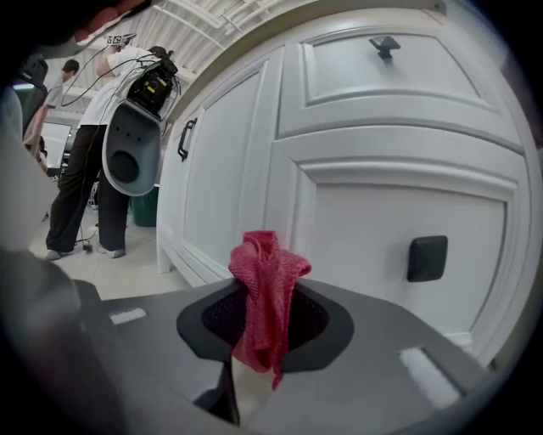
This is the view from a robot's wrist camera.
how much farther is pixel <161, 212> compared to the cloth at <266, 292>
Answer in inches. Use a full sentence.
Seen from the camera, pixel <161, 212> lies further off than the cloth at <266, 292> by about 15 inches.
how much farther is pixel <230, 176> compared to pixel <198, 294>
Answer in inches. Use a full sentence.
Seen from the camera, pixel <230, 176> lies further off than pixel <198, 294> by about 5 inches.
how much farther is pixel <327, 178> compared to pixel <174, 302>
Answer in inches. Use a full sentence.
Seen from the camera, pixel <327, 178> lies further off than pixel <174, 302> by about 2 inches.
